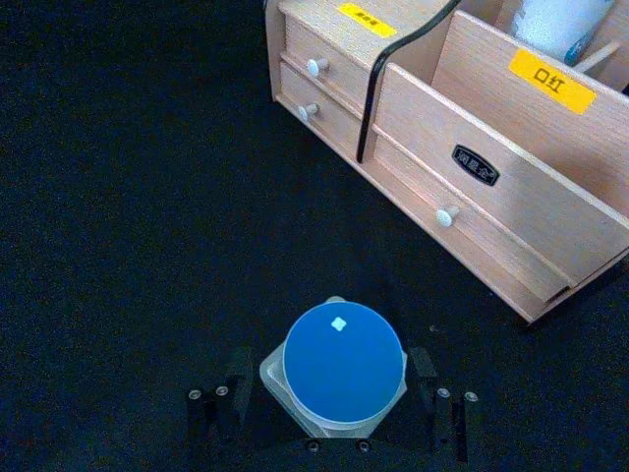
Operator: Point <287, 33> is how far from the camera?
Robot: approximately 29.5 centimetres
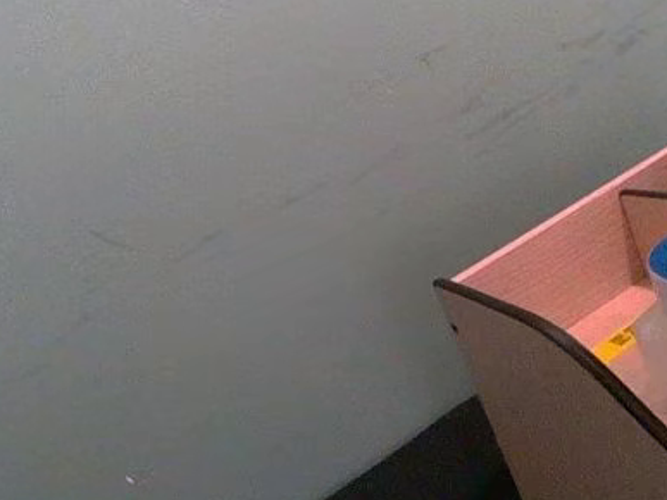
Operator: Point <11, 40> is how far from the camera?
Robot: approximately 32.2 centimetres
